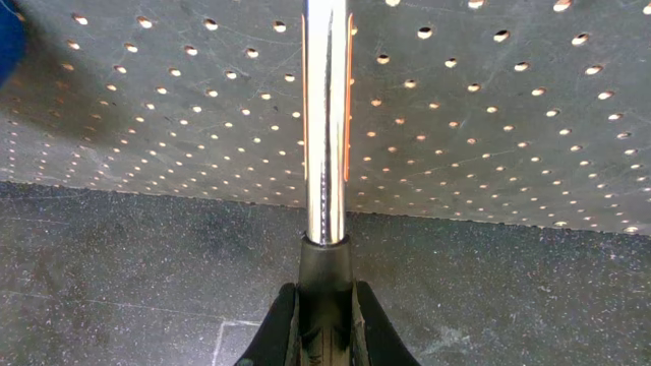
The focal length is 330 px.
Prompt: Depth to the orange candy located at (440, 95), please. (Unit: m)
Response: no orange candy visible

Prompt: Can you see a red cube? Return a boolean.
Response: false

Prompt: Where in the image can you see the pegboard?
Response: (508, 112)

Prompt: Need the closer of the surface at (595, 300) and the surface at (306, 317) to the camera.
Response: surface at (306, 317)

